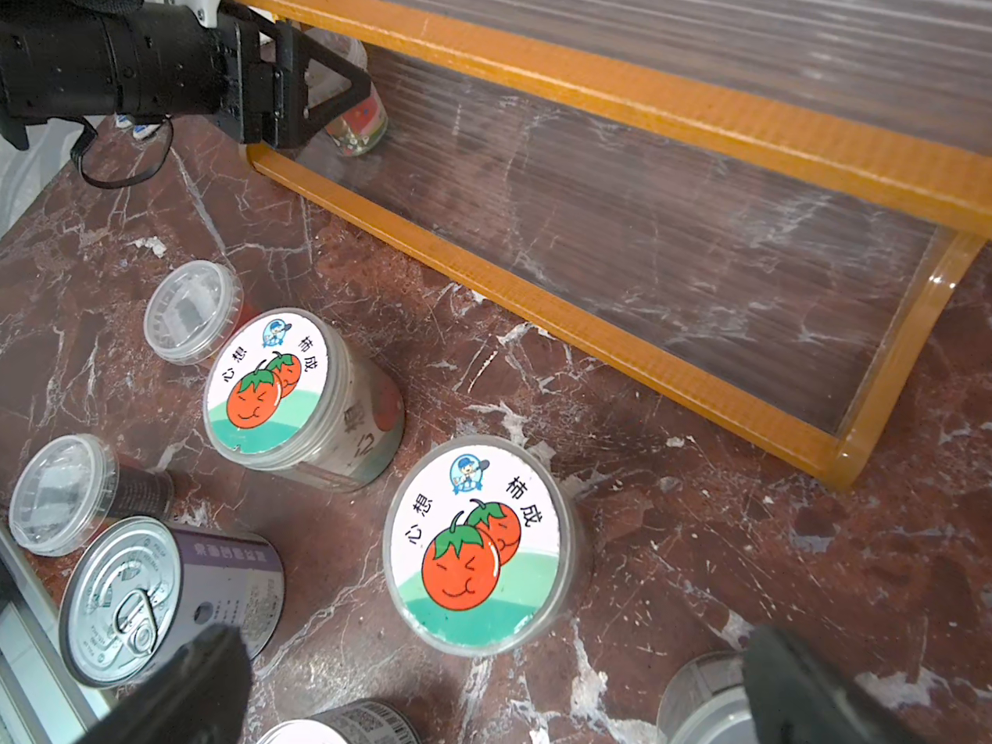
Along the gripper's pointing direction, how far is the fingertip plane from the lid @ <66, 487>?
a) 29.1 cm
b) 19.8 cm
b
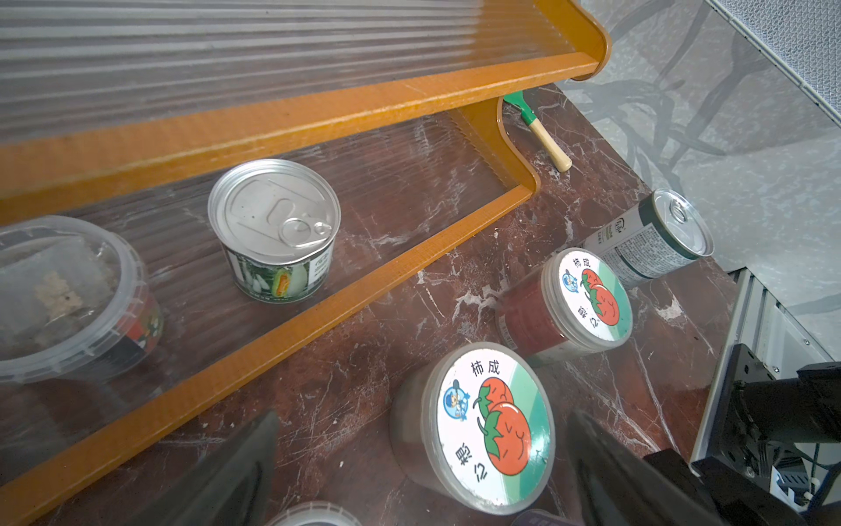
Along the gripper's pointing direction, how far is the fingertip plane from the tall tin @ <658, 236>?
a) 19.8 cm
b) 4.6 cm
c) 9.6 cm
a
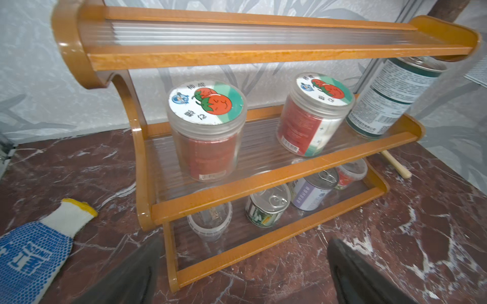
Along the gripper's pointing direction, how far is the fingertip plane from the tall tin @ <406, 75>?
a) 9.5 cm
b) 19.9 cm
b
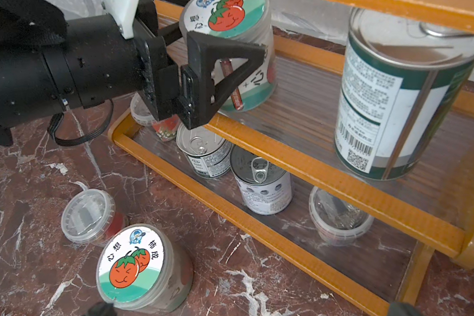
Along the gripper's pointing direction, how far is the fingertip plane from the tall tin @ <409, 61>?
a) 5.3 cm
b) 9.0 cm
b
